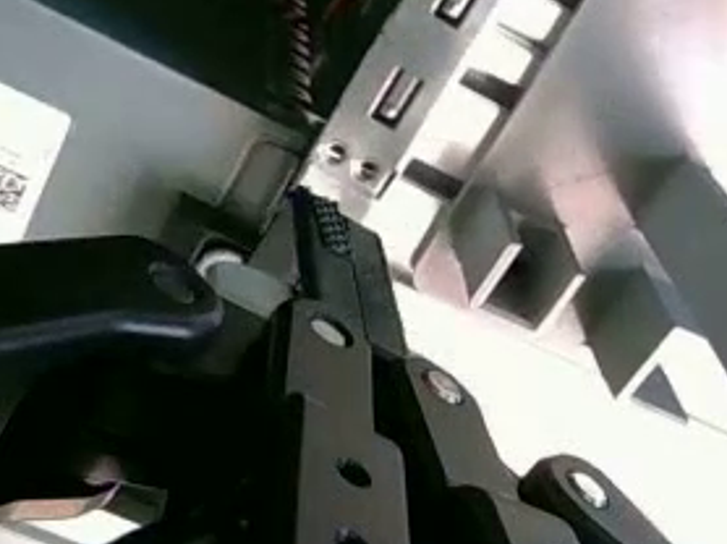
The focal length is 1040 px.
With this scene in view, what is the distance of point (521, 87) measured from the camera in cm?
37.7

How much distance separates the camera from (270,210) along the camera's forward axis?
21.9cm

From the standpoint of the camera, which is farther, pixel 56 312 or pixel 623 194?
pixel 623 194

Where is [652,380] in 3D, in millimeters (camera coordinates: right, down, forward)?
(111, 43, 415)

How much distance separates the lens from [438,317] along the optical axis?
423mm

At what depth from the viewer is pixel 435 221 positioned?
15.75 inches

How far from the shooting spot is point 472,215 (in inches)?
15.41

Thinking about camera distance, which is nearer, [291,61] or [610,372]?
[291,61]

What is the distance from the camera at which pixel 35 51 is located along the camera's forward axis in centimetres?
20.2

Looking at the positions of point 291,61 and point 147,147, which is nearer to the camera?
point 147,147

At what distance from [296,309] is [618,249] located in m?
0.299

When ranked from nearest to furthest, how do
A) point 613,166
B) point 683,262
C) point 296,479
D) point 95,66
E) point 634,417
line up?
point 296,479 → point 95,66 → point 683,262 → point 613,166 → point 634,417

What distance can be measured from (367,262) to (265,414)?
0.052 metres

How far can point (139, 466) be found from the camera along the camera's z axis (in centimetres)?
11.1

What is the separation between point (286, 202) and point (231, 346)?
48mm

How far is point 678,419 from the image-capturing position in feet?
1.310

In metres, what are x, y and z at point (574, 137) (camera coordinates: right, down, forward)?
(0.074, -0.048, 0.383)

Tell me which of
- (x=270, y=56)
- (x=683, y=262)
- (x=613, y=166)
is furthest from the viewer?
(x=613, y=166)

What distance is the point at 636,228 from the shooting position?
39.9 cm

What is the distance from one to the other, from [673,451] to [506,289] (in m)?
0.137

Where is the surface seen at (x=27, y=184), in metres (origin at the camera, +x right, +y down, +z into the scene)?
(-0.071, -0.019, 0.215)

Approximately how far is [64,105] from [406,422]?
0.394 ft
